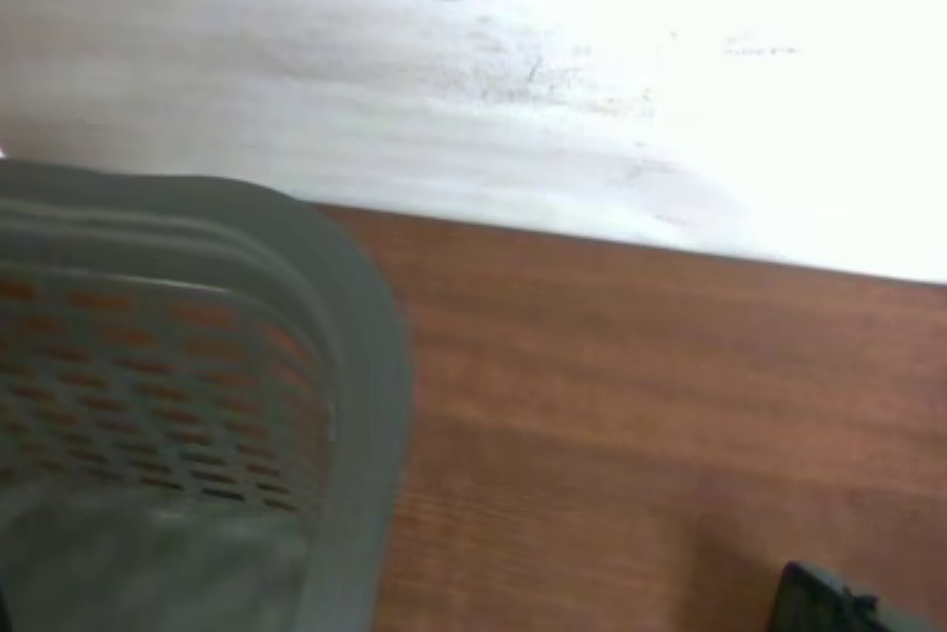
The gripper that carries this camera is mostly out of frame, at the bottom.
By how much, and which way, is the grey basket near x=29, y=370 off to the side of the gripper? Round it. Tell me briefly.
0.15 m to the left, approximately.
Camera-to-grey basket range? Round it. Tell me briefly.
The grey basket sits about 0.33 m away.
